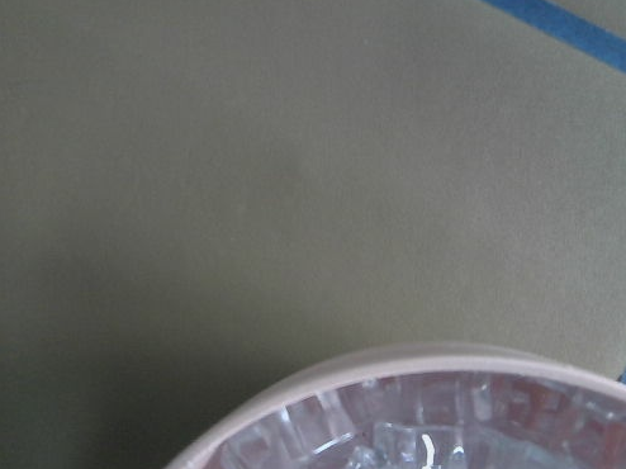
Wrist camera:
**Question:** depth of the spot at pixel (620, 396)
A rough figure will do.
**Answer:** Roughly 5 inches from the viewpoint.

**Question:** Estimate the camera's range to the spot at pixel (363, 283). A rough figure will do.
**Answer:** The depth is 9 inches.

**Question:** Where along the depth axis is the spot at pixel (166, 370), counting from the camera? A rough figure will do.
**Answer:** Roughly 10 inches.

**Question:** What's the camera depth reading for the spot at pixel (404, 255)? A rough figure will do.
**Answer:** Depth: 9 inches.

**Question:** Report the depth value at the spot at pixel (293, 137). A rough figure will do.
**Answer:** About 9 inches from the camera.

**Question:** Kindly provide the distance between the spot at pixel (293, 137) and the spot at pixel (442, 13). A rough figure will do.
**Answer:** About 3 inches, straight-line.

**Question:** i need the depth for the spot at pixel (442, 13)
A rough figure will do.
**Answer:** The camera is 9 inches from the spot at pixel (442, 13).

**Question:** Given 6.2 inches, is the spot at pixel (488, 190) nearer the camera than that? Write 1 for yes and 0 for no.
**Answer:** 0

